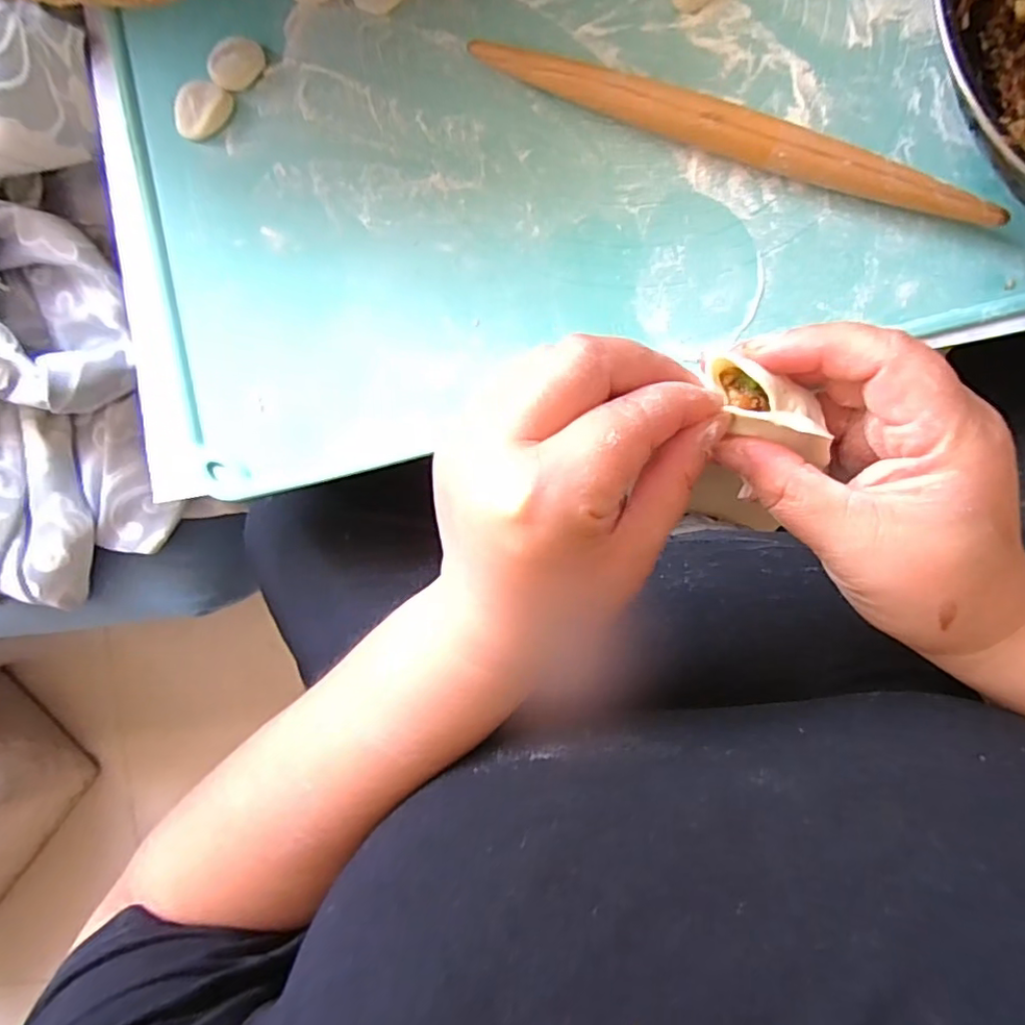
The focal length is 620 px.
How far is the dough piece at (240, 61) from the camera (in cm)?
40.6
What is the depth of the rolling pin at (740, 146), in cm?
36.4
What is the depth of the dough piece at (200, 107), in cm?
41.0
